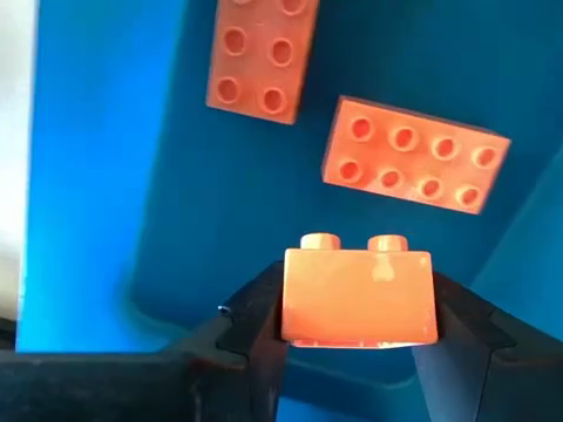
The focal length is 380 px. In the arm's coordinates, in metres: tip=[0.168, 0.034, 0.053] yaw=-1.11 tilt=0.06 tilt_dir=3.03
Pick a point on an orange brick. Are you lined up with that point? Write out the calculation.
Orange brick: pixel (359, 297)
Where the gripper would land: (340, 197)
Gap right in the image ~ 0.001 m
Gap up in the image ~ 0.013 m, after correcting for the viewing angle (in raw pixels, the point is below the landing spot)
Image right, in the arm's axes = (cos(yaw), sin(yaw)) = (cos(-1.11), sin(-1.11)) = (0.445, -0.896)
Image up, in the arm's axes = (-sin(yaw), cos(yaw)) = (0.896, 0.445)
Move = gap right * image right + gap up * image up = 0.001 * (0.445, -0.896) + 0.013 * (0.896, 0.445) = (0.012, 0.005) m
New position = tip + move = (0.168, 0.034) + (0.012, 0.005) = (0.180, 0.039) m
Length of the move = sqrt(0.012**2 + 0.005**2) = 0.013 m
Lined up (within 0.02 m)? 0.013 < 0.02, so yes
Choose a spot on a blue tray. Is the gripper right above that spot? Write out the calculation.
Blue tray: pixel (100, 176)
Where the gripper would land: (340, 197)
Gap right in the image ~ -0.089 m
Gap up in the image ~ 0.020 m
Image right, in the arm's axes = (cos(yaw), sin(yaw)) = (cos(-1.11), sin(-1.11)) = (0.445, -0.896)
Image up, in the arm's axes = (-sin(yaw), cos(yaw)) = (0.896, 0.445)
Move = gap right * image right + gap up * image up = -0.089 * (0.445, -0.896) + 0.020 * (0.896, 0.445) = (-0.022, 0.089) m
New position = tip + move = (0.168, 0.034) + (-0.022, 0.089) = (0.146, 0.123) m
Length of the move = sqrt((-0.022)**2 + 0.089**2) = 0.092 m
Lined up (within 0.02 m)? 0.092 >= 0.02, so no
